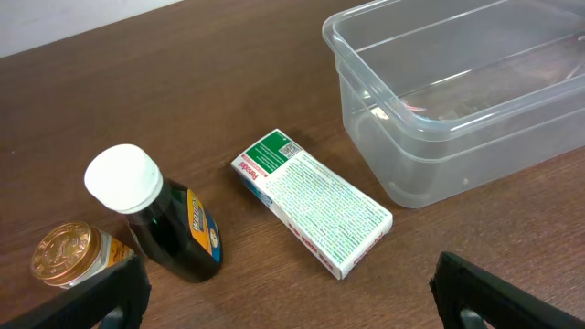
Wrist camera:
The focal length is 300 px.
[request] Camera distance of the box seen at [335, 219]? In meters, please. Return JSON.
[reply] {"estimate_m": 0.198}
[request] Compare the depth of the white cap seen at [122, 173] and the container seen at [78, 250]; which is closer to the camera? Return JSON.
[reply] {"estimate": "white cap"}
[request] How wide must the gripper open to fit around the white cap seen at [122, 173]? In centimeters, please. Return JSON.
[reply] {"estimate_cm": 3.5}
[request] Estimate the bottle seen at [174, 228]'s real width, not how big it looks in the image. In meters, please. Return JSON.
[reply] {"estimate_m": 0.041}
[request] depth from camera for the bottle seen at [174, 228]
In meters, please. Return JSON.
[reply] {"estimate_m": 0.164}
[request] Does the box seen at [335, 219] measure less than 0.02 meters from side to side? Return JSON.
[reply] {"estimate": false}
